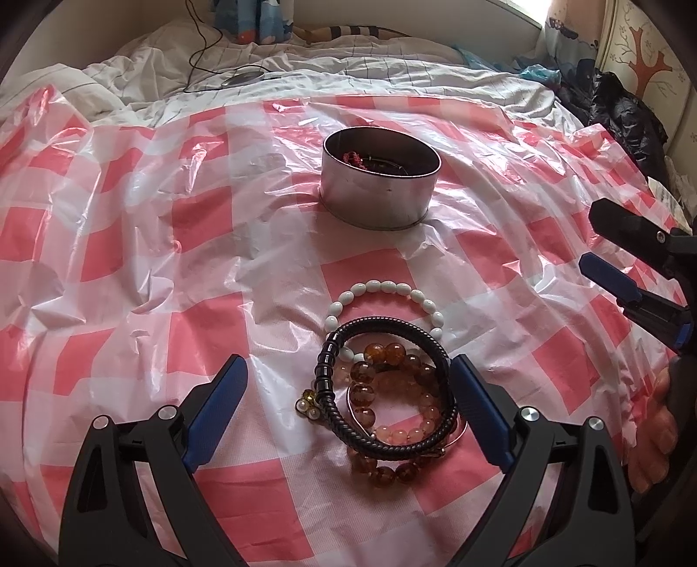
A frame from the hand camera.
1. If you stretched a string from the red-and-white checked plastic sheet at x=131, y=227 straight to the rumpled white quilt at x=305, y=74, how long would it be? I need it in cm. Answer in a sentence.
From the red-and-white checked plastic sheet at x=131, y=227 to the rumpled white quilt at x=305, y=74 it is 50.7 cm.
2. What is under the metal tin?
The metal tin is on a red-and-white checked plastic sheet.
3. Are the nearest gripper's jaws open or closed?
Open, around the bracelets
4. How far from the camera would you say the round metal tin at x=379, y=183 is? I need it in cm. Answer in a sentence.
The depth of the round metal tin at x=379, y=183 is 17.2 cm.
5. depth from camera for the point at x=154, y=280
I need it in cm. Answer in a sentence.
Measured from the camera, the point at x=154, y=280 is 16.2 cm away.
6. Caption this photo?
Gripper jaws reach toward a pile of bracelets near a round metal tin on a checked plastic sheet.
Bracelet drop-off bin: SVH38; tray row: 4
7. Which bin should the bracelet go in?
The bracelet should go in bin SVH38.
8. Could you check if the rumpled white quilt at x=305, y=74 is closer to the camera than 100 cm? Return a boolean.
True
